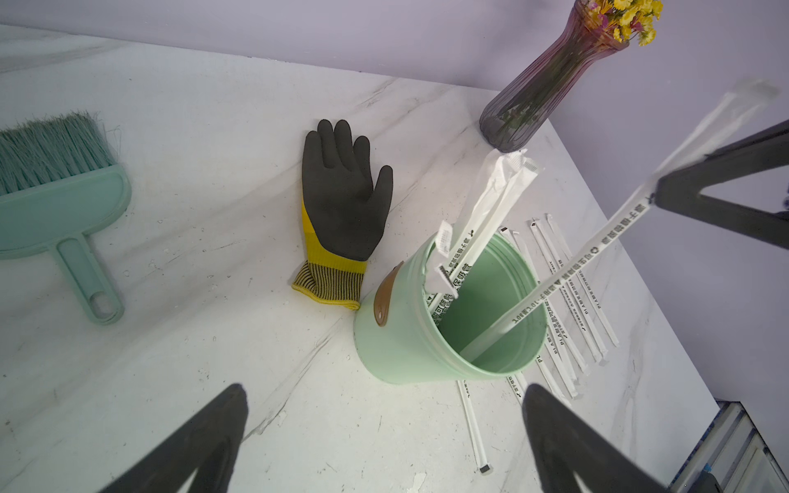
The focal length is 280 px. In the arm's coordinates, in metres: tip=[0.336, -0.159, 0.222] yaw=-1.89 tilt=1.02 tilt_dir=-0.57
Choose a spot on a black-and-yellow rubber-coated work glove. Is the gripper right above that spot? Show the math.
Black-and-yellow rubber-coated work glove: pixel (343, 208)
Going straight down, the gripper lands at: (307, 404)
Error right in the image ≈ 0.013 m
Error up in the image ≈ 0.197 m
Image right, in the arm's axes = (cos(yaw), sin(yaw)) = (cos(-1.89), sin(-1.89)) = (-0.314, -0.949)
Image up, in the arm's axes = (-sin(yaw), cos(yaw)) = (0.949, -0.314)
Move = error right × image right + error up × image up = 0.013 × (-0.314, -0.949) + 0.197 × (0.949, -0.314) = (0.183, -0.074) m
New position = tip + move = (0.336, -0.159) + (0.183, -0.074) = (0.519, -0.233) m
Length of the move = √(0.183² + (-0.074)²) = 0.197 m
Lined up (within 0.02 m)? 0.197 ≥ 0.02, so no
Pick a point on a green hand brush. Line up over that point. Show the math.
Green hand brush: pixel (64, 182)
Going straight down, the gripper lands at: (307, 404)
Error right in the image ≈ -0.236 m
Error up in the image ≈ 0.161 m
Image right, in the arm's axes = (cos(yaw), sin(yaw)) = (cos(-1.89), sin(-1.89)) = (-0.314, -0.949)
Image up, in the arm's axes = (-sin(yaw), cos(yaw)) = (0.949, -0.314)
Move = error right × image right + error up × image up = -0.236 × (-0.314, -0.949) + 0.161 × (0.949, -0.314) = (0.227, 0.173) m
New position = tip + move = (0.336, -0.159) + (0.227, 0.173) = (0.563, 0.014) m
Length of the move = √(0.227² + 0.173²) = 0.285 m
Lined up before the move (within 0.02 m)? 0.285 ≥ 0.02, so no
